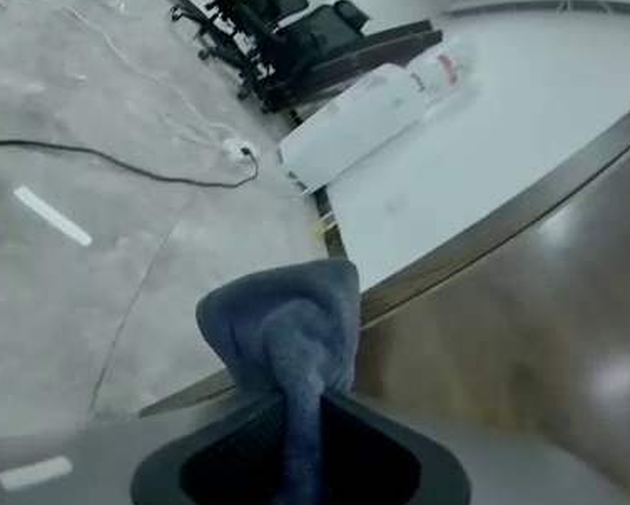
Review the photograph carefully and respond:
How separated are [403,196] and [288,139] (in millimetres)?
804

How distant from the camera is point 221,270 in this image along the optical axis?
49.3cm

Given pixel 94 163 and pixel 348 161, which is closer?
pixel 94 163

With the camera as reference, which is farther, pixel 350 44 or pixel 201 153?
pixel 350 44

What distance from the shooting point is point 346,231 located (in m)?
1.109

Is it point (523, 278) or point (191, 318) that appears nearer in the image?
point (523, 278)

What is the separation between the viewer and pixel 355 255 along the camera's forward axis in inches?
38.70

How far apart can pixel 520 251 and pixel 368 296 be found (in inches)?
2.90

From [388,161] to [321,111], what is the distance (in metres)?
0.494

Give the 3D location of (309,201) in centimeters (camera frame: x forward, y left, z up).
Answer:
(138.8, 2.7, 28.4)

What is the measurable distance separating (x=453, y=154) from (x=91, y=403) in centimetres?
125.7

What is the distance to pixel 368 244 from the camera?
97.0 cm

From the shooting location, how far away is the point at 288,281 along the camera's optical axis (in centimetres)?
12.1

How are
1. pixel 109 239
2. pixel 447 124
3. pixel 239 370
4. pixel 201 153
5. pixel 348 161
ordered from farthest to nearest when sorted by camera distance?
pixel 348 161, pixel 447 124, pixel 201 153, pixel 109 239, pixel 239 370

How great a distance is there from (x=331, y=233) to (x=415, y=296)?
1.066 meters

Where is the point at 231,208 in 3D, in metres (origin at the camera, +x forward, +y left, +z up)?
(0.667, 0.228, 0.123)

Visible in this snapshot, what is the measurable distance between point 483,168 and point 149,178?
1.031 m

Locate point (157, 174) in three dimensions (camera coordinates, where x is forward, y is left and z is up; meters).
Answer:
(0.479, 0.336, 0.171)

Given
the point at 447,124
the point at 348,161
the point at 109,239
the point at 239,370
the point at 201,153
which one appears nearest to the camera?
the point at 239,370

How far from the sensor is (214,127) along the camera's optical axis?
2.821 ft

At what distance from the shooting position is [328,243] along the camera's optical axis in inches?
45.06

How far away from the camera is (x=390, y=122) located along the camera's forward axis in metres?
1.245

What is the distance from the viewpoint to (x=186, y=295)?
383 mm
